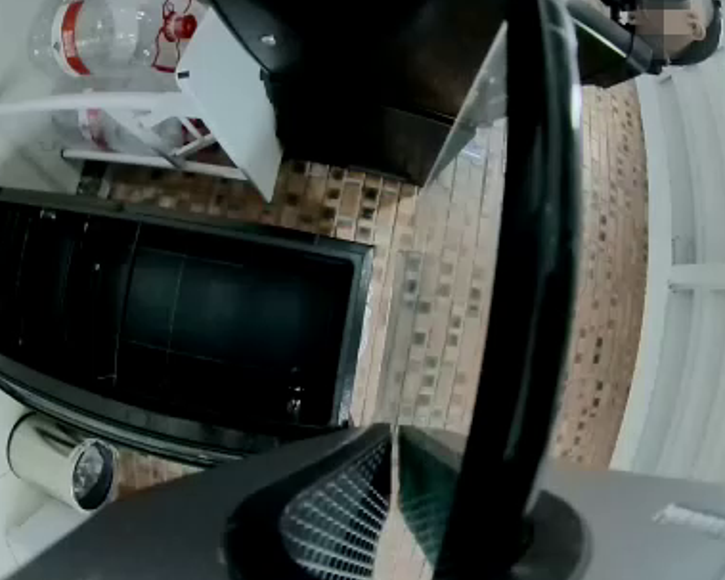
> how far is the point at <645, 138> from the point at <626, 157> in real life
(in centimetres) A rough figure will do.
About 33 cm.
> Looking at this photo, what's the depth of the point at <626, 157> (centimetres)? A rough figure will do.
About 107 cm.
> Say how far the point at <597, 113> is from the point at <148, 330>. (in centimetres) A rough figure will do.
About 206 cm.
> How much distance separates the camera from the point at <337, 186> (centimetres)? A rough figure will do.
About 91 cm.
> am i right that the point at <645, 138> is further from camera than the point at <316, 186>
Yes.
